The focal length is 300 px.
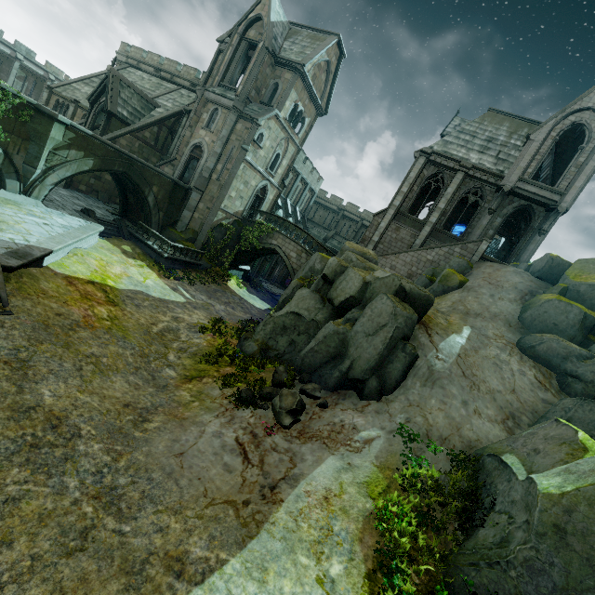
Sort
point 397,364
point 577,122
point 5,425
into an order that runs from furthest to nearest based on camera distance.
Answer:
point 577,122
point 397,364
point 5,425

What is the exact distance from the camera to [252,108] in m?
25.2

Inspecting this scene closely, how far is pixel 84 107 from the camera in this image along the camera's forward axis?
28.5 meters

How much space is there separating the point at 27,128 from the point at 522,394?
25.7 m

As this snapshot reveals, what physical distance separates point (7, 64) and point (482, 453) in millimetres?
61883

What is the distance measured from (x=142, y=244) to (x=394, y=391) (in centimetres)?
2007

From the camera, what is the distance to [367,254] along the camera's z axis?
18.2m

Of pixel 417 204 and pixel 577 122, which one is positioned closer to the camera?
pixel 577 122

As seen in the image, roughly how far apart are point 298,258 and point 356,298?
1383cm

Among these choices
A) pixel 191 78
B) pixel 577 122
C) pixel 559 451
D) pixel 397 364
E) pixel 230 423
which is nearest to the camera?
pixel 559 451

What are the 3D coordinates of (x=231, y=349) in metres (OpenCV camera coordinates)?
(-3.04, 2.36, 13.59)

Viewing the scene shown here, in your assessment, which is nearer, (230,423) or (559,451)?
(559,451)

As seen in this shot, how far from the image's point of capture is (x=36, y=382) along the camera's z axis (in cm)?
743

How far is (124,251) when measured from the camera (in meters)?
20.1

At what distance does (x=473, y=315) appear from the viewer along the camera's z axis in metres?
15.7

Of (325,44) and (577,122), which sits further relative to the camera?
(325,44)

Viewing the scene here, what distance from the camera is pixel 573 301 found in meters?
15.1

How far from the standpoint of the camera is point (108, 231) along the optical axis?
836 inches

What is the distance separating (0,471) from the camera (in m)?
5.46

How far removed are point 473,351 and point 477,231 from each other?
14.8 m

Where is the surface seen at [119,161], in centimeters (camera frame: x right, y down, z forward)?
(-1147, -878, 1917)

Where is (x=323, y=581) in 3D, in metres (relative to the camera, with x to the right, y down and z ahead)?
(0.52, 5.59, 5.86)

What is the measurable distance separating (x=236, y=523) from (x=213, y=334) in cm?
1024
